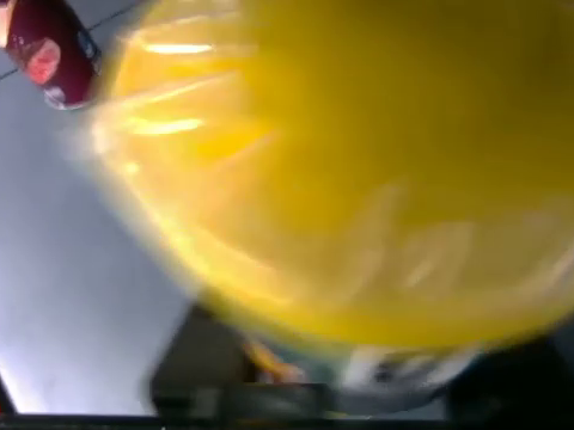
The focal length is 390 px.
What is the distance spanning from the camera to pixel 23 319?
269mm

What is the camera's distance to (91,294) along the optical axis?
0.893ft

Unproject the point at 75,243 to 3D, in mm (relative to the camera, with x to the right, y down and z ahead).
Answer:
(-151, 20, 295)

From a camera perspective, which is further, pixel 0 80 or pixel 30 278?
pixel 0 80

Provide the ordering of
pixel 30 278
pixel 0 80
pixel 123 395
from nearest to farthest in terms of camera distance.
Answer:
pixel 123 395 < pixel 30 278 < pixel 0 80

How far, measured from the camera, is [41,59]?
1.061ft

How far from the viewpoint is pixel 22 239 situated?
303 mm

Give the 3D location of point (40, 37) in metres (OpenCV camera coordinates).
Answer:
(-0.184, -0.133, 0.310)

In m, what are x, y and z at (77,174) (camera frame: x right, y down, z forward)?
(-0.168, -0.032, 0.331)

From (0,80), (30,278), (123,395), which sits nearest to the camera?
(123,395)

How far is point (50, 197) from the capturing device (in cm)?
32.2

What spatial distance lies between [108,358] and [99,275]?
5.9 cm

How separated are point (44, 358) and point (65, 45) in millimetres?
235

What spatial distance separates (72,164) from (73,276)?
106 mm

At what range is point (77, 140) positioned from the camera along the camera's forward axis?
1.155 ft

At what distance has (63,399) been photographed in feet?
0.780

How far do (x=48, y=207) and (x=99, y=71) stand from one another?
131 mm

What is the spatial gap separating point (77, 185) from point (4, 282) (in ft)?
0.278

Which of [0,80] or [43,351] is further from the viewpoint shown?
[0,80]

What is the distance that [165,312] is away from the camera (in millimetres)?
258

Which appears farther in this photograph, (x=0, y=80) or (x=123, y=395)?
(x=0, y=80)

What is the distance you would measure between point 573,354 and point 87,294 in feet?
0.976

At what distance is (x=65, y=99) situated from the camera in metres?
0.361
